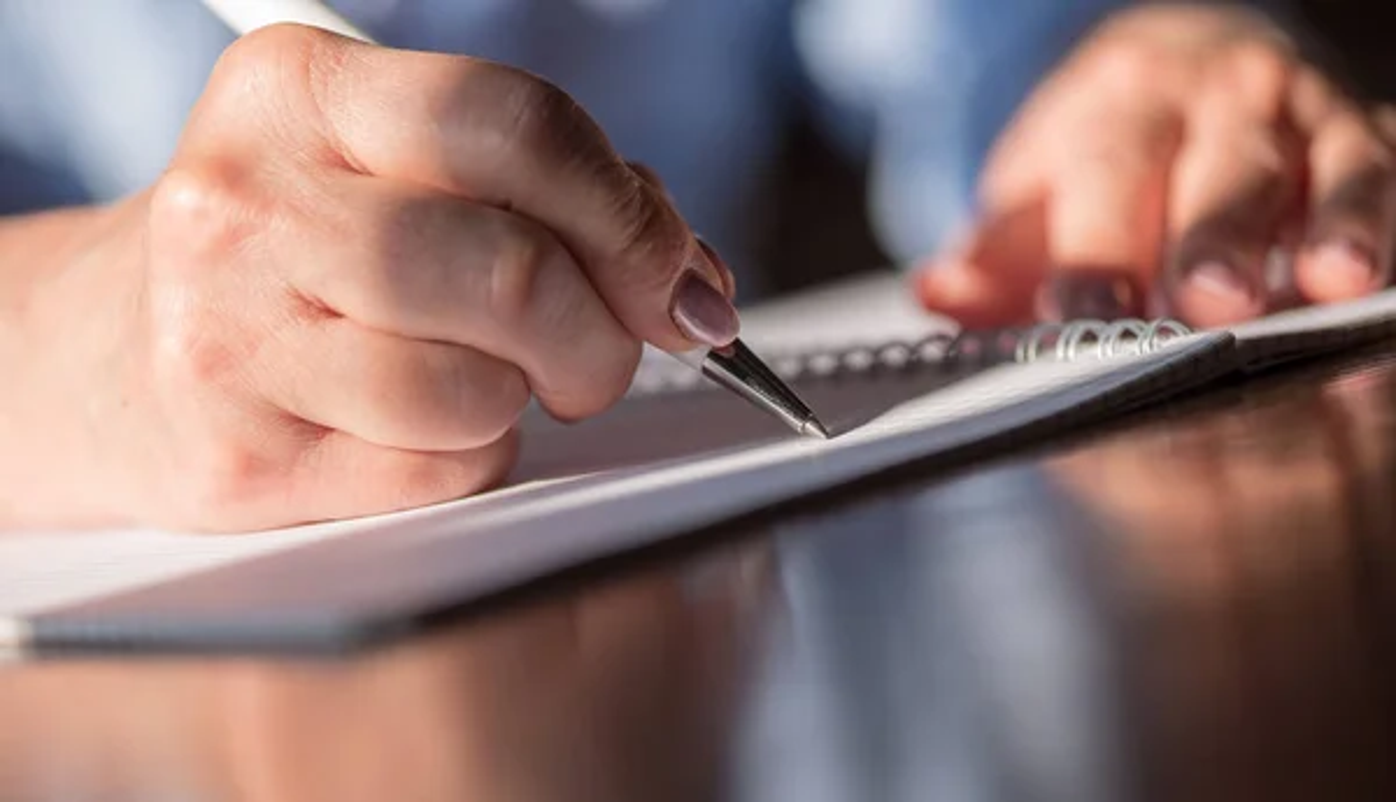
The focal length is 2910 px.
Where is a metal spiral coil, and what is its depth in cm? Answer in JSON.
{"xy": [948, 352], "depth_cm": 47.3}
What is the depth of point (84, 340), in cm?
42.9
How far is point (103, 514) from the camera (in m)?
0.420
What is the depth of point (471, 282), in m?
0.381
